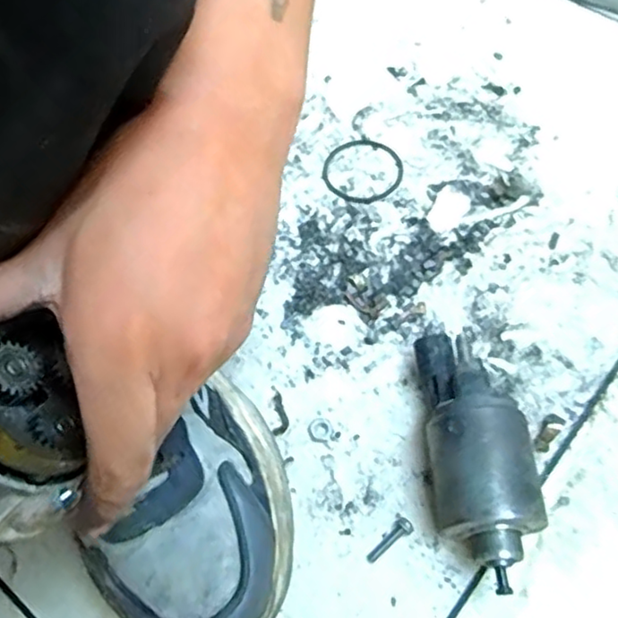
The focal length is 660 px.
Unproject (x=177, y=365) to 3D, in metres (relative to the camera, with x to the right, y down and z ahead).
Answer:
(-0.040, 0.017, 0.202)

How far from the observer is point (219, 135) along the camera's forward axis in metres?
0.21

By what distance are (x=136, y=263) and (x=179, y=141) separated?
0.134 feet

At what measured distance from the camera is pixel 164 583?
30.5 cm

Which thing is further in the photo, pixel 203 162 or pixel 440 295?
pixel 440 295

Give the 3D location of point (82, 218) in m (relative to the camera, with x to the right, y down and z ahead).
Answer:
(-0.070, -0.028, 0.204)

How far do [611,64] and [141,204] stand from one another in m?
0.48

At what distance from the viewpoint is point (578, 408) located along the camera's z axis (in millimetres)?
388

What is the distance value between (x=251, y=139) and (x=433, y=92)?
350 mm

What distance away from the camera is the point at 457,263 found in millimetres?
439

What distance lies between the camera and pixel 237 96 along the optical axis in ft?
0.68

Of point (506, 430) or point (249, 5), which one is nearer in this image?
point (249, 5)

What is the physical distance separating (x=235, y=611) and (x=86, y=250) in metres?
0.19

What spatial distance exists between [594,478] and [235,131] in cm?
28.4

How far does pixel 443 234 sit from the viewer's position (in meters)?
0.45

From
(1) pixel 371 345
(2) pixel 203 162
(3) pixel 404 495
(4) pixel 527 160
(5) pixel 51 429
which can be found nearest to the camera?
(2) pixel 203 162

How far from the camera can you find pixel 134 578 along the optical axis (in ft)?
1.00

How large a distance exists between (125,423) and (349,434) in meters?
0.21

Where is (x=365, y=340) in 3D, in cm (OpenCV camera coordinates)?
(3.6, 2.0, 41.4)

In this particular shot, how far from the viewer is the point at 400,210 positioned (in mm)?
463

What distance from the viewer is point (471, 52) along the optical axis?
543 millimetres

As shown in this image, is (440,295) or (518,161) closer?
(440,295)

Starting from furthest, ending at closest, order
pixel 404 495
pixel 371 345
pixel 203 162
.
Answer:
pixel 371 345
pixel 404 495
pixel 203 162
